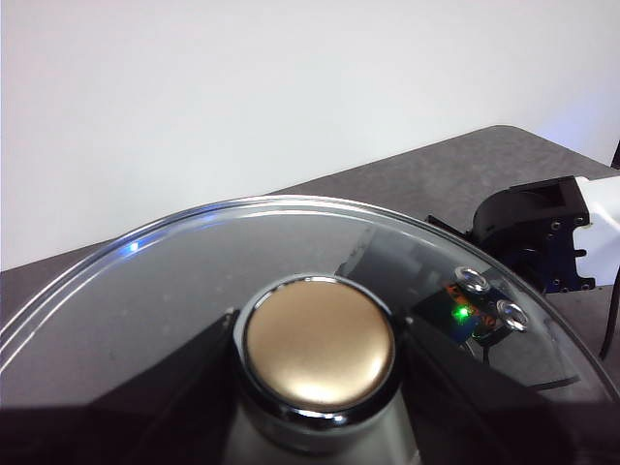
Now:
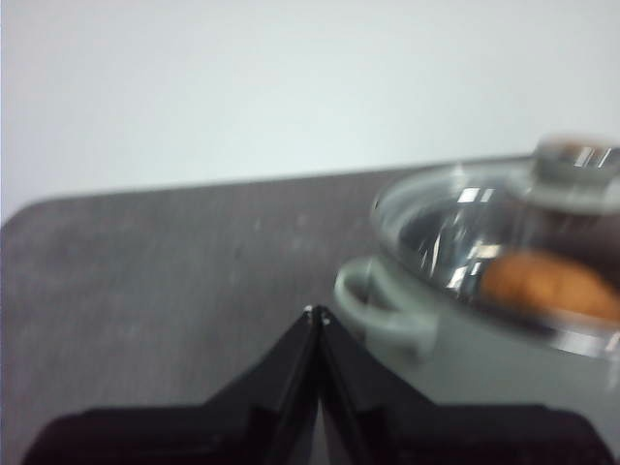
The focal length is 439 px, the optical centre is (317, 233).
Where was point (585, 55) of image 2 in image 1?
[388, 91]
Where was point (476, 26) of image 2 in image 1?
[294, 83]
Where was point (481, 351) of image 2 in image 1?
out of view
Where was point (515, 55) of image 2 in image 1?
[332, 101]
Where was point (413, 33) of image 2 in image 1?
[239, 97]
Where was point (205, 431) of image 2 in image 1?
on the gripper
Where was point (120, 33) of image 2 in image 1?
out of view
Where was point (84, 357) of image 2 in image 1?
out of view
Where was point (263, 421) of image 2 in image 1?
on the gripper
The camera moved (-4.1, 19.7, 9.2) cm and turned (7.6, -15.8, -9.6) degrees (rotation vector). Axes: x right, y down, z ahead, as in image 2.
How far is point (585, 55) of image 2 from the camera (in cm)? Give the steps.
Same point in image 1: (388, 91)
Lens distortion: small
With the camera's turn undone = (388, 91) rotated by (-7.6, 15.8, 9.6) degrees = (537, 168)
Parallax in y = 168 − 55 = 113 px
Pixels from centre = 168 − 233 = -65 px
Depth = (focal length × move down − pixels from centre × move ahead) / parallax = (439 × 19.7 − (-65) × 9.2) / 113 = (8648.3 − (-598)) / 113 = 9246.3 / 113 = 81.8 cm
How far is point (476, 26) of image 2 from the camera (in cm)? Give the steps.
Same point in image 1: (294, 83)
Lens distortion: small
With the camera's turn undone = (294, 83) rotated by (-7.6, 15.8, 9.6) degrees = (436, 151)
Parallax in y = 151 − 26 = 125 px
Pixels from centre = 151 − 233 = -82 px
Depth = (focal length × move down − pixels from centre × move ahead) / parallax = (439 × 19.7 − (-82) × 9.2) / 125 = (8648.3 − (-754.4)) / 125 = 9402.7 / 125 = 75.2 cm
